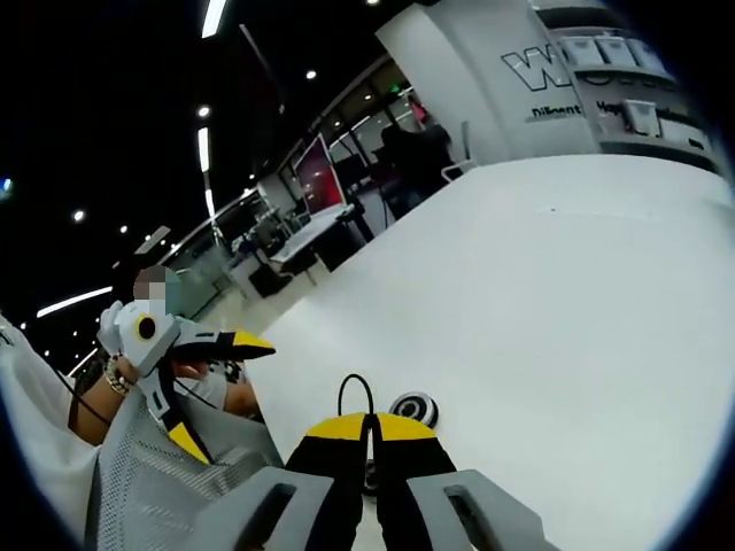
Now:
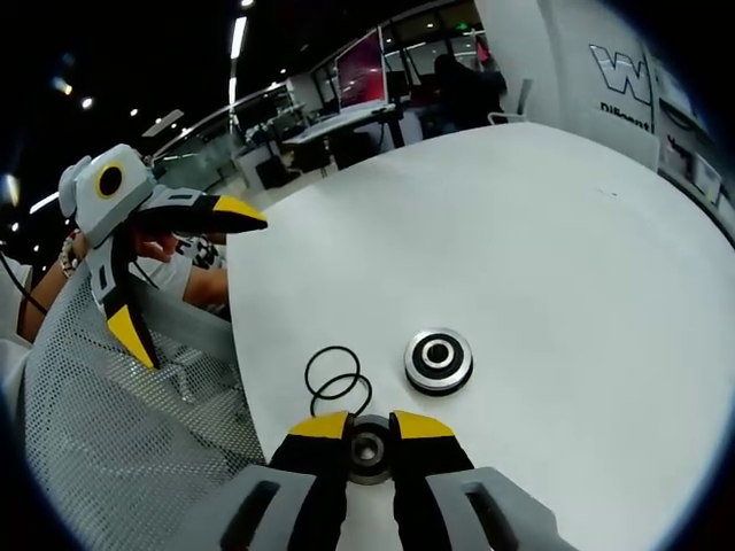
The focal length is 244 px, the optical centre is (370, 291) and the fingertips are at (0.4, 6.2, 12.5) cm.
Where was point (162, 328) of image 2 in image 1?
[211, 433]
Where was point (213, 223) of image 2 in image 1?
[234, 353]
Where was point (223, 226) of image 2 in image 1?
[243, 355]
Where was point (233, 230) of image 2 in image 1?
[251, 356]
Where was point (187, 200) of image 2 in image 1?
[211, 337]
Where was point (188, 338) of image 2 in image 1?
[234, 439]
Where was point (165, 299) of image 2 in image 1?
[209, 411]
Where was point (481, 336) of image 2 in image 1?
[446, 387]
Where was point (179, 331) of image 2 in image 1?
[225, 434]
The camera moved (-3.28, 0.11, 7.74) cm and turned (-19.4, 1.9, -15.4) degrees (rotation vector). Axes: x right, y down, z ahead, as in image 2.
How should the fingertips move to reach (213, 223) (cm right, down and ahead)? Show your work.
Same point in image 1: (234, 353)
Lens distortion: too large to triangulate
Depth ≈ 15.8 cm
Right of the camera ≈ -12.5 cm
Down from the camera ≈ -5.4 cm
From the fingertips = (right, down, depth) - fingertips = (-12.5, -5.4, 15.8) - (0.4, 6.2, 12.5) = (-12.9, -11.6, 3.3) cm
Would the fingertips close on that exact spot? no
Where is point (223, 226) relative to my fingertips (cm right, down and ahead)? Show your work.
Same point in image 1: (243, 355)
Lens distortion: too large to triangulate
Depth ≈ 16.1 cm
Right of the camera ≈ -11.5 cm
Down from the camera ≈ -5.1 cm
From the fingertips = (right, down, depth) - fingertips = (-11.5, -5.1, 16.1) - (0.4, 6.2, 12.5) = (-11.9, -11.3, 3.6) cm
Would the fingertips close on that exact spot? no
